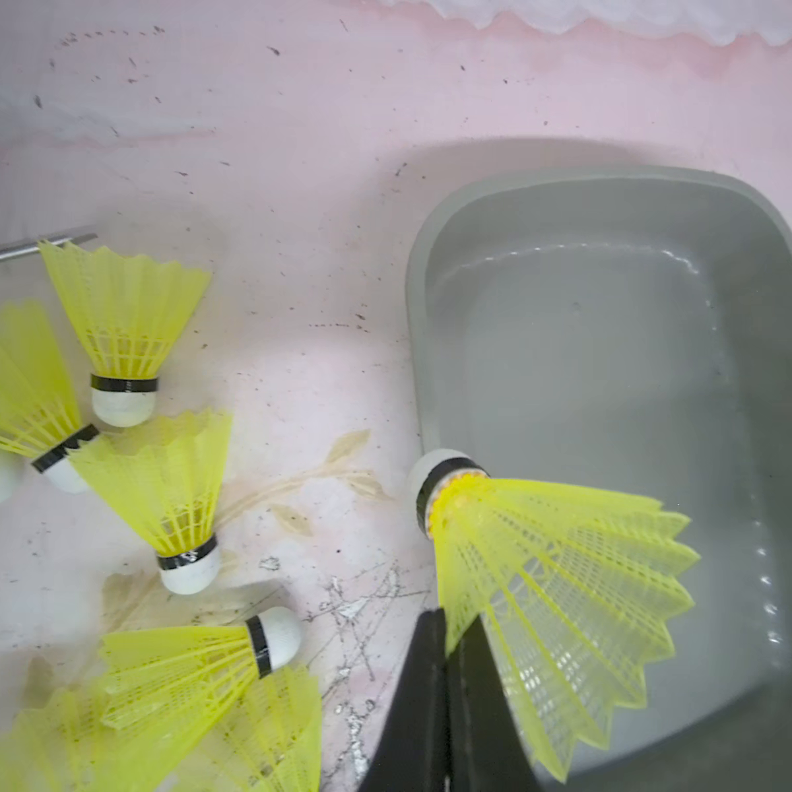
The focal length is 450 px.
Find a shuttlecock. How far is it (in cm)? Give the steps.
Pixel: (127, 298)
Edges: (94, 409), (125, 257)
Apparent span = sqrt((125 - 94)^2 + (409 - 257)^2) = 155 px
True span ≈ 6.9 cm
Distance from the camera = focal length * true span / apparent span = 450 * 6.9 / 155 = 20.0 cm
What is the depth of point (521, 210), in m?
0.25
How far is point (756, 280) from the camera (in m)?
0.29
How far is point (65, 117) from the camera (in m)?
0.23
